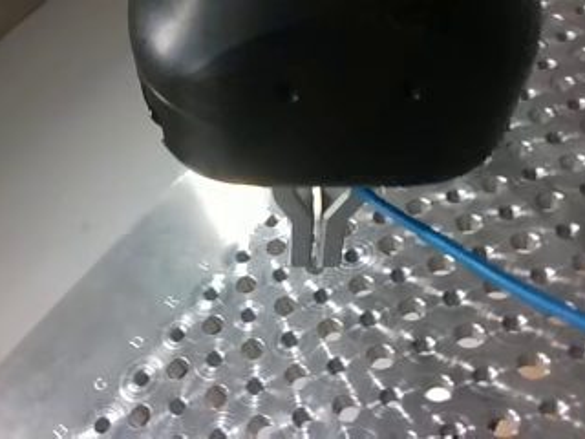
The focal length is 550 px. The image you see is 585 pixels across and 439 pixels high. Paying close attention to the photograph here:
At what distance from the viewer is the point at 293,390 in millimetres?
181

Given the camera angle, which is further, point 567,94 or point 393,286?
point 567,94

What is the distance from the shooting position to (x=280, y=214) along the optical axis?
0.761ft

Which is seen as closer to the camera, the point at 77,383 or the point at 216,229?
the point at 77,383

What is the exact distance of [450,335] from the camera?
0.588 feet

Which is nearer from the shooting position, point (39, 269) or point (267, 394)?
point (267, 394)

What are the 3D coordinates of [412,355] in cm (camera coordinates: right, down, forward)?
(3.8, 4.4, 17.8)

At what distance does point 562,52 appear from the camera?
24.6 cm

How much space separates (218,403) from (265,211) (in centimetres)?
8.4

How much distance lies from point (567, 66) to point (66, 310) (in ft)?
0.765

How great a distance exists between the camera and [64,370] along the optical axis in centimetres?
21.1

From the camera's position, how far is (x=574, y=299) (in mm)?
176

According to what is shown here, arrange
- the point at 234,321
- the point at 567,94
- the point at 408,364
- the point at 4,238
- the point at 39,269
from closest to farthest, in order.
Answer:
the point at 408,364 → the point at 234,321 → the point at 567,94 → the point at 39,269 → the point at 4,238

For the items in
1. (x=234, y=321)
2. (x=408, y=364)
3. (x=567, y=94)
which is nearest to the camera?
(x=408, y=364)

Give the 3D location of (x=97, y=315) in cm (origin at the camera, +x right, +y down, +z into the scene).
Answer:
(-8.0, 3.9, 22.4)

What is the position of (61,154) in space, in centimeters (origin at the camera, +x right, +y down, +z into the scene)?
(-12.9, -3.6, 30.7)

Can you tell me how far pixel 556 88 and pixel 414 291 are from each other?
4.33 inches

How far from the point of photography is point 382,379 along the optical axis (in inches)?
6.92

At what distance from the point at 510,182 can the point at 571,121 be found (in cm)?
3.7

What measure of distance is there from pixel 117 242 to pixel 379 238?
0.385 feet

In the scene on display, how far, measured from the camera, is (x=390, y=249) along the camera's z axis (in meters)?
0.208

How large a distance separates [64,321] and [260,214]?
0.304 feet

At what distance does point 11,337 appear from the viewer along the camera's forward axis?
0.231 metres
